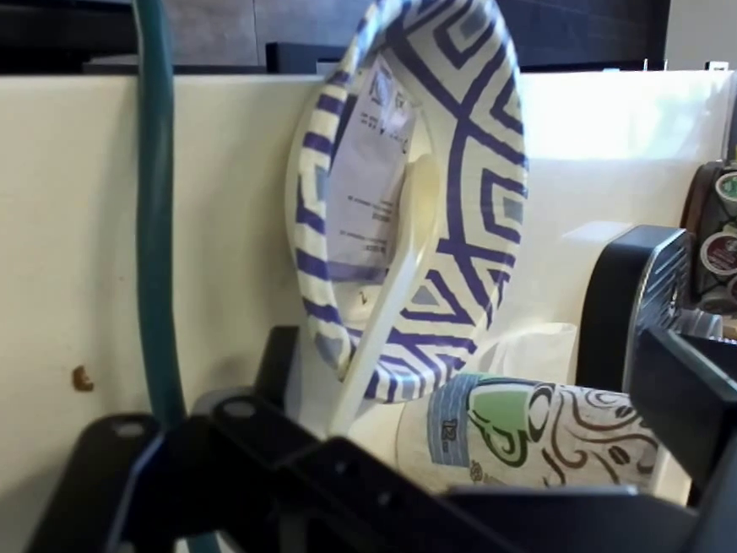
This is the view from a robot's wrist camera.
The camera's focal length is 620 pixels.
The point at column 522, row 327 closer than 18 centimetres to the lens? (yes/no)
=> no
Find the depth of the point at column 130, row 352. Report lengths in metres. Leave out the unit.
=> 0.167
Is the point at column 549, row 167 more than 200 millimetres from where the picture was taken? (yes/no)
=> yes
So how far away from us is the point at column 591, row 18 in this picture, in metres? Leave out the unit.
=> 2.710
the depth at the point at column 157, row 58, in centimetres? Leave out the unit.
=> 15.6
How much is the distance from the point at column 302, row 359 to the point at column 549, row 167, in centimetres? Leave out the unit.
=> 23.7
